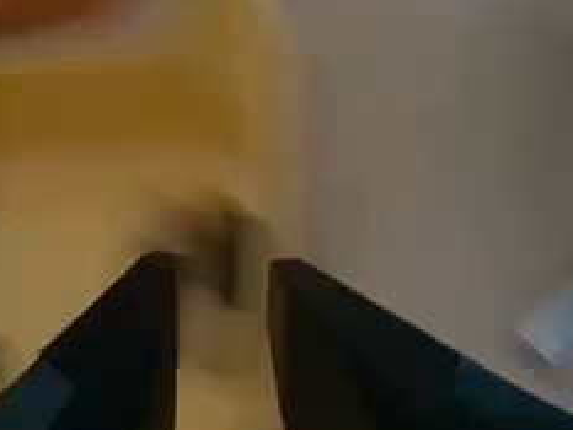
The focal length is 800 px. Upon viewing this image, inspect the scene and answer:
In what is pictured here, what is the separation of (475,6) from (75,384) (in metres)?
0.252

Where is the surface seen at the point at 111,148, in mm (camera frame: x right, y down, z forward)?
(-60, -23, 265)

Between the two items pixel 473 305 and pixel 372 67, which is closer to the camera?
pixel 473 305

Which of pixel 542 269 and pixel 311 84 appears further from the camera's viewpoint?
pixel 311 84

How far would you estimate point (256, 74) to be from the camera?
218 mm

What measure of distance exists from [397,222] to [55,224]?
0.111m

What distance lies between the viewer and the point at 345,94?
0.277 m

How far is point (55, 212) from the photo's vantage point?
0.872ft

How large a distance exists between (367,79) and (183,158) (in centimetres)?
6.9

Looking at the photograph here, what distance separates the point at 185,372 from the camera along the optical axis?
0.233m

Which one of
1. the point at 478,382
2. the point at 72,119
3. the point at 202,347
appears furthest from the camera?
the point at 72,119

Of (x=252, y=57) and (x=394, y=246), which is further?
(x=394, y=246)

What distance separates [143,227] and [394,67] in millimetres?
102

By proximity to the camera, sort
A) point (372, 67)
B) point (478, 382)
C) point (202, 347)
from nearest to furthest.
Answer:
point (478, 382) → point (202, 347) → point (372, 67)

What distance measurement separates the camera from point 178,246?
25.2cm

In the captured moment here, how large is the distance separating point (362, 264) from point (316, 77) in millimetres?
74

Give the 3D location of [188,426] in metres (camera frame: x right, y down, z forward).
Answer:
(-0.028, 0.059, 0.226)

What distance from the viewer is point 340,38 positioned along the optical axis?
0.290 metres

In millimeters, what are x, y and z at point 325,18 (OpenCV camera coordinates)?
(14, -73, 295)

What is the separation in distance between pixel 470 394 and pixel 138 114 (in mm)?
198

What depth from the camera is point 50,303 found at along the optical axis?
0.250 meters

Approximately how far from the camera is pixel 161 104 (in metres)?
0.249

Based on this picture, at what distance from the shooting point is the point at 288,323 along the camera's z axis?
9.7 centimetres
